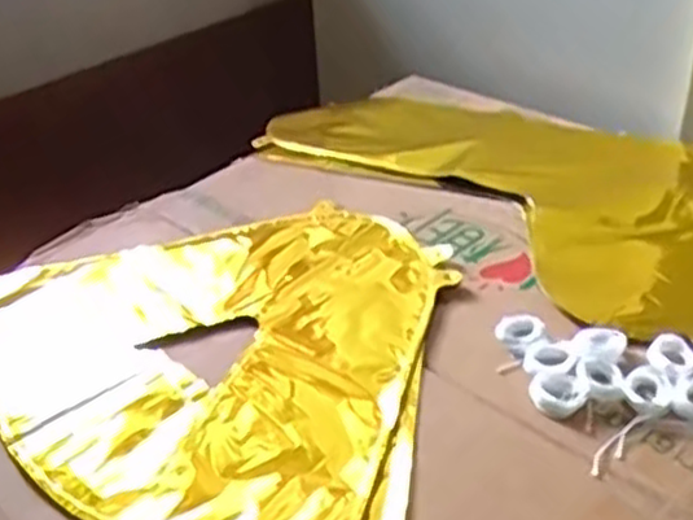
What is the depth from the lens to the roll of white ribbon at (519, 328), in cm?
50.6
